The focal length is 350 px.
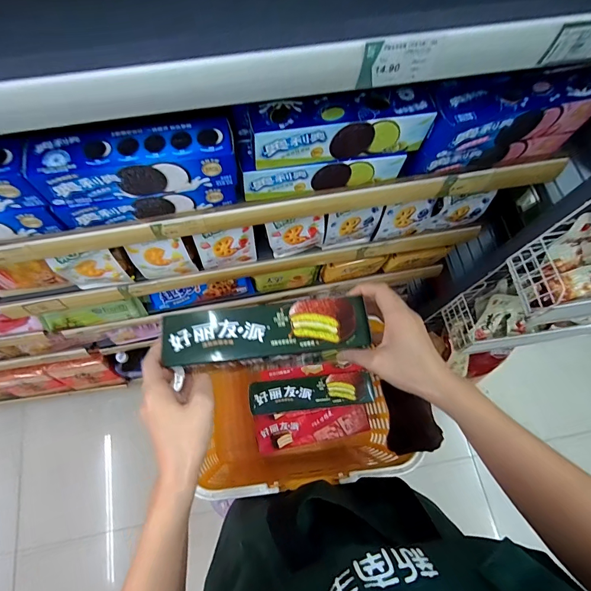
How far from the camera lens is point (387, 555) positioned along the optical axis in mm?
225

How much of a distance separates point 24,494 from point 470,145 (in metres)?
1.557

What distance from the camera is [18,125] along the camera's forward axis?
0.931 feet

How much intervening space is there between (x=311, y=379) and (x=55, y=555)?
3.881ft

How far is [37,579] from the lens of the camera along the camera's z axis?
1044 millimetres

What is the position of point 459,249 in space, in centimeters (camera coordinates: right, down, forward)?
(37.0, -10.5, 81.1)

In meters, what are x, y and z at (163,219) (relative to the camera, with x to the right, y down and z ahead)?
(-0.174, -0.098, 0.446)

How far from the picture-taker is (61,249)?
45.9 centimetres

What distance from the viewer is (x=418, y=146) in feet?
1.461

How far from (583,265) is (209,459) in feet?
2.535

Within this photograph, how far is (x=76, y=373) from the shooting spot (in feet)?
3.236

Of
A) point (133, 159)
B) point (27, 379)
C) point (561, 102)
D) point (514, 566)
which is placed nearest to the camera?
point (514, 566)

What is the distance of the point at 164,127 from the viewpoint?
0.367 meters

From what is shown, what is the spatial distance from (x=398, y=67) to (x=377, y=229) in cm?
32.4

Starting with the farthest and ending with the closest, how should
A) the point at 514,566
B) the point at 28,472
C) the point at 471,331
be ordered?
the point at 28,472 → the point at 471,331 → the point at 514,566

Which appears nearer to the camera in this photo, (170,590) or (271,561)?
(170,590)

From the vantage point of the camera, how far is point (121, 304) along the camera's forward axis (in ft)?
2.317

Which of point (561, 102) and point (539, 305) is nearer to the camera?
point (561, 102)

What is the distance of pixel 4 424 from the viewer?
3.906ft

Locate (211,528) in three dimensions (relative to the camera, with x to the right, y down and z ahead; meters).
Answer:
(-0.202, 0.559, 0.806)

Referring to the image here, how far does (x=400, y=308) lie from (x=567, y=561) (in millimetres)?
265

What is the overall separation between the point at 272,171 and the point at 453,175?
10.18 inches

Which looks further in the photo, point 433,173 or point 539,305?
point 539,305
